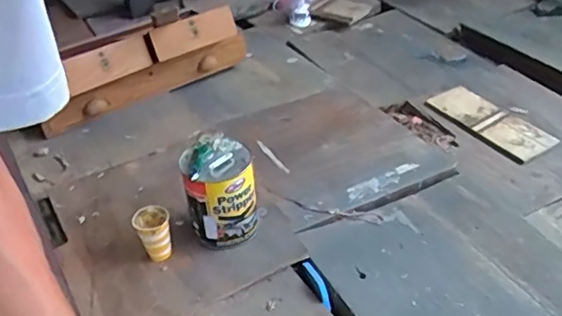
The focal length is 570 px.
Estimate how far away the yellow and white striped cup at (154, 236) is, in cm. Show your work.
Opposite edges: (153, 204), (154, 261)
Real size ~ 13.1 cm
Apparent size = sqrt((154 - 153)**2 + (261 - 204)**2) = 57 px
Depth = focal length * real size / apparent size = 570 * 13.1 / 57 = 131.0 cm
